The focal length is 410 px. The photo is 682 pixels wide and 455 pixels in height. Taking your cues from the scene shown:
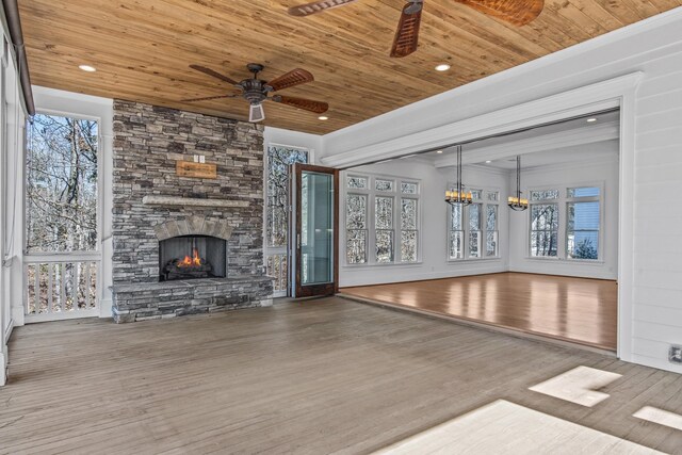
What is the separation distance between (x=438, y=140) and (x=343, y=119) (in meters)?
1.96

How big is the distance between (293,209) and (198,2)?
417 cm

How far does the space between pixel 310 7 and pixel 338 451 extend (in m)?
2.58

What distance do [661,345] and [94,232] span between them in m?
6.79

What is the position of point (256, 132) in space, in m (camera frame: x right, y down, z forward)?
(-1.46, -1.64, 7.05)

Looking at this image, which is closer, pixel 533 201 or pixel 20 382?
pixel 20 382

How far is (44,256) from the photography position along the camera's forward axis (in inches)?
215

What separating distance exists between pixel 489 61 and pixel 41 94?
223 inches

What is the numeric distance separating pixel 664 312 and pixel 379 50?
3.55 m

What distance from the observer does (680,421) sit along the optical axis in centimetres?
259

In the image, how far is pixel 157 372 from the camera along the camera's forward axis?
11.5ft

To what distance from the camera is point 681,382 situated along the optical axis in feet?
10.6

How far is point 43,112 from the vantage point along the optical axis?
5445 millimetres

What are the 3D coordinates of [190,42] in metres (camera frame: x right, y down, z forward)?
(-1.48, -1.82, 4.02)

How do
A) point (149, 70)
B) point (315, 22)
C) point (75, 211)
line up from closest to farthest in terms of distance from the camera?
1. point (315, 22)
2. point (149, 70)
3. point (75, 211)

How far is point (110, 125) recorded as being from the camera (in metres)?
5.86

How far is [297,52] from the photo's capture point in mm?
4266

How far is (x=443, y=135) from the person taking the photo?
5.36 m

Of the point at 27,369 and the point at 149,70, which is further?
the point at 149,70

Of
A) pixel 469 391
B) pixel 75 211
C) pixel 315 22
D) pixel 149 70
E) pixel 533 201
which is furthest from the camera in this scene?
pixel 533 201

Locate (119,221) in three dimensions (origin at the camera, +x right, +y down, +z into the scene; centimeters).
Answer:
(-317, -9, 586)

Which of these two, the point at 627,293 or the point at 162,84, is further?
the point at 162,84

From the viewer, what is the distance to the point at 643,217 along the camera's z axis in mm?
3648
